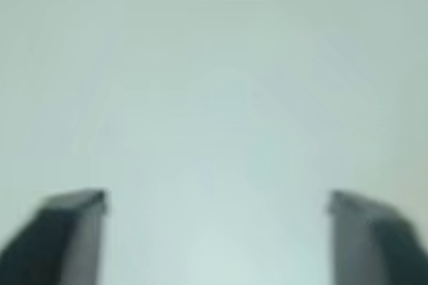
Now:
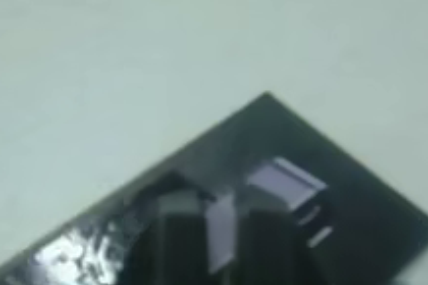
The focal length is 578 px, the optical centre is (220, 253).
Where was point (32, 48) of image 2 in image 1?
out of view
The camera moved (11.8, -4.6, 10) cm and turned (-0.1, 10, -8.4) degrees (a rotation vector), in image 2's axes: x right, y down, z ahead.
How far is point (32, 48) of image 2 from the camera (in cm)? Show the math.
In image 1: out of view, so can't triangulate
Depth: about 19.7 cm
